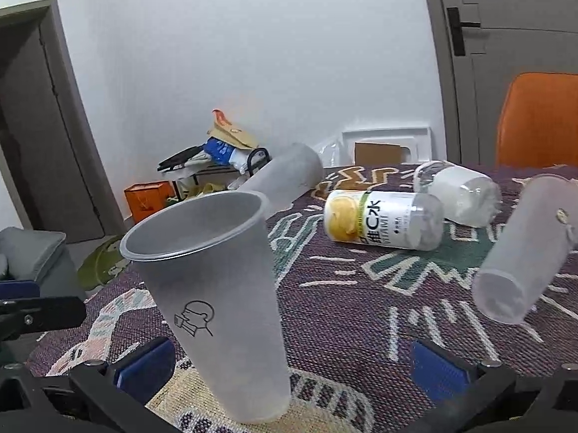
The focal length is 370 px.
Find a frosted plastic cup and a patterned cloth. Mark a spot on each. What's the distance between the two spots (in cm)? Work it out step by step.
Frosted plastic cup: pixel (203, 256), depth: about 16.4 cm
Patterned cloth: pixel (355, 305), depth: about 33.5 cm
Offset across the image: about 11.0 cm
Depth offset = 33.5 - 16.4 = 17.1 cm
Distance = sqrt(offset across the image^2 + depth offset^2) = sqrt(11.0^2 + 17.1^2) = 20.3 cm
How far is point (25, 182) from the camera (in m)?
2.664
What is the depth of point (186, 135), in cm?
225.0
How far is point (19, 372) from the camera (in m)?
0.073
